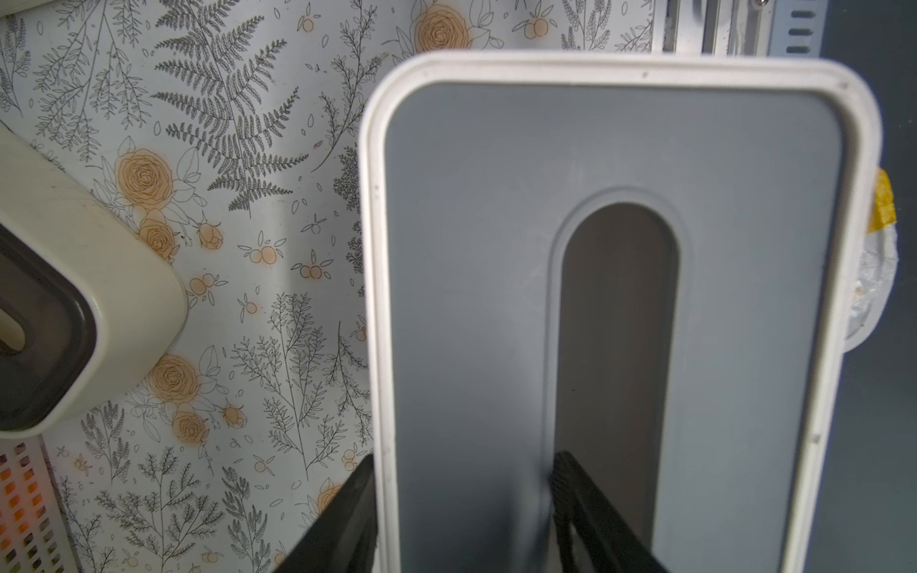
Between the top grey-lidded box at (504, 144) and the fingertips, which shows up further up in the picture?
The top grey-lidded box at (504, 144)
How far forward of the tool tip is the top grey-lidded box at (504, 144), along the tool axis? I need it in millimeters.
13 mm
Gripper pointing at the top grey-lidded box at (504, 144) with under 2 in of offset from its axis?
Nope
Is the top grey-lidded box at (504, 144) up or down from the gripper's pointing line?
Up
